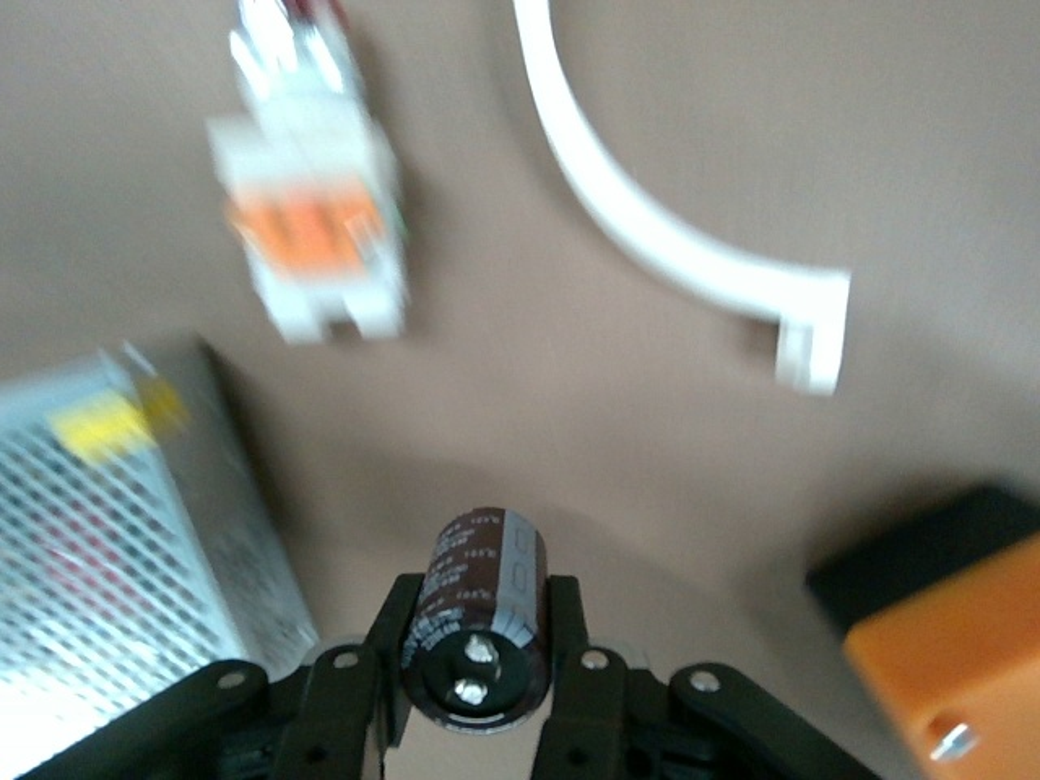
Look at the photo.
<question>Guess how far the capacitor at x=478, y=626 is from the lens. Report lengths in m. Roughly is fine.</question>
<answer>Somewhere near 0.12 m.</answer>
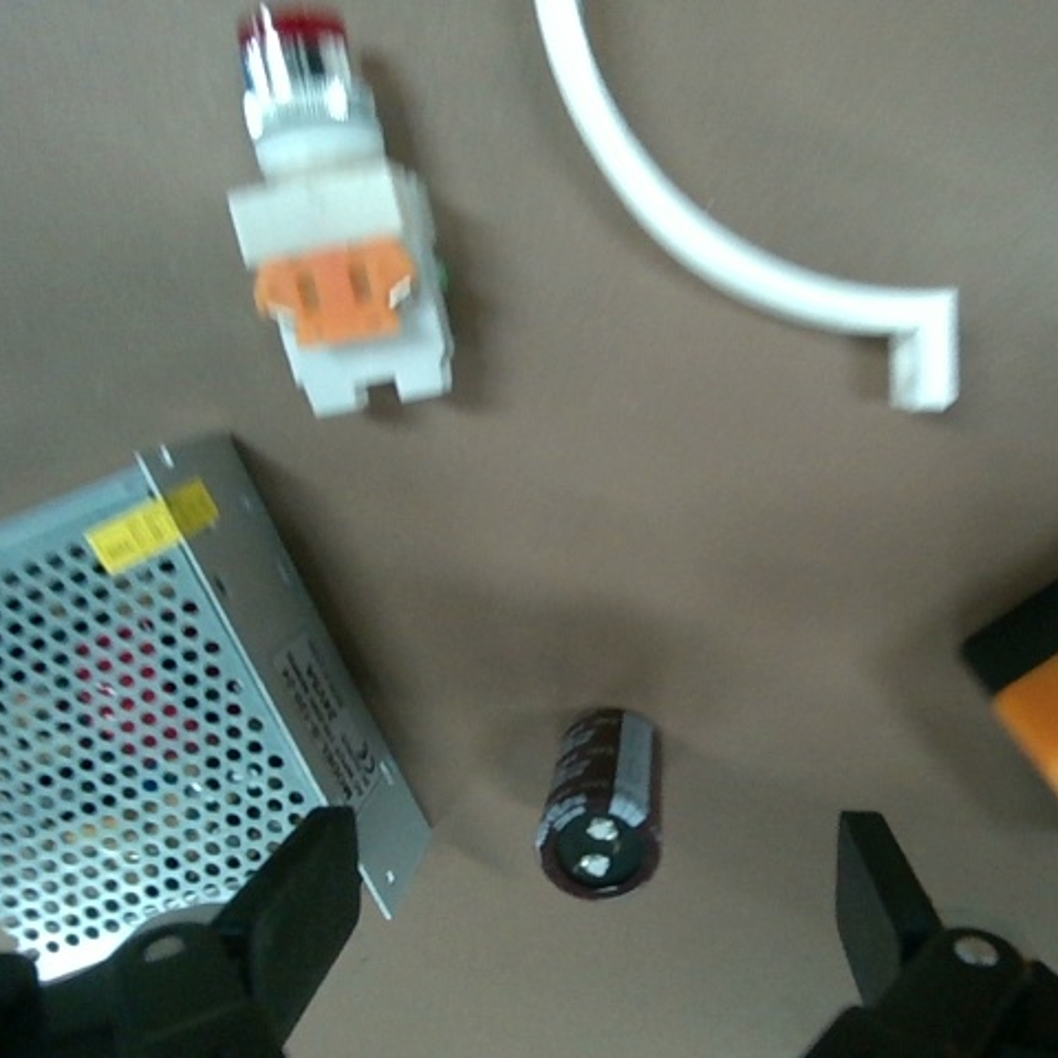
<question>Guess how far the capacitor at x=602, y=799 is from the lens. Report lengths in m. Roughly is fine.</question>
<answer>Somewhere near 0.20 m.</answer>
